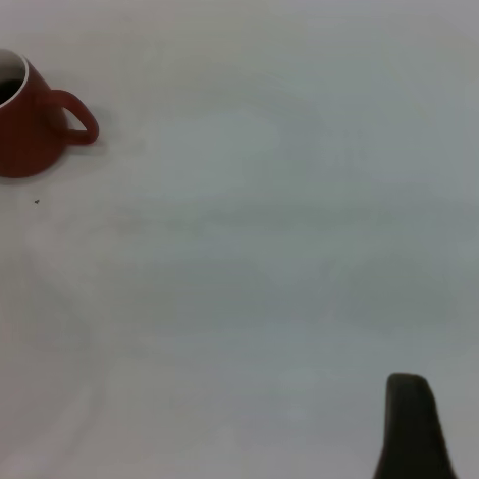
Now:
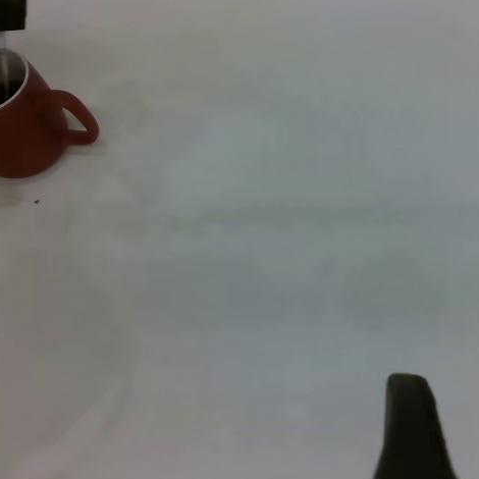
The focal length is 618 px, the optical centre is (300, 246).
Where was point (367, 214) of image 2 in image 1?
[367, 215]
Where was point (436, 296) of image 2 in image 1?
[436, 296]
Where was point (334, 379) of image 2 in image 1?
[334, 380]
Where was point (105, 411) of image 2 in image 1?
[105, 411]
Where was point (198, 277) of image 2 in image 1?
[198, 277]
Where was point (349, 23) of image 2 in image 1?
[349, 24]
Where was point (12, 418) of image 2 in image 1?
[12, 418]
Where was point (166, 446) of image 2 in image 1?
[166, 447]
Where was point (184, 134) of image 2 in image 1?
[185, 134]
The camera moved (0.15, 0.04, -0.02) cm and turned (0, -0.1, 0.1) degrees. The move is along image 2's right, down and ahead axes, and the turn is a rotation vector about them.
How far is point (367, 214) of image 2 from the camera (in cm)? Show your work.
In image 1: (367, 215)
Lens distortion: small
With the camera's turn undone = (367, 215) rotated by (0, 0.1, -0.1) degrees = (368, 215)
Shift in x = 368 − 367 = 1 px, too small to triangulate
Depth ≈ 56.1 cm
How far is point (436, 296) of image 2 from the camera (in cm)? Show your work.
In image 1: (436, 296)
Lens distortion: small
With the camera's turn undone = (436, 296) rotated by (0, 0.1, -0.1) degrees = (437, 296)
Shift in x = 437 − 436 = 1 px, too small to triangulate
Depth ≈ 52.0 cm
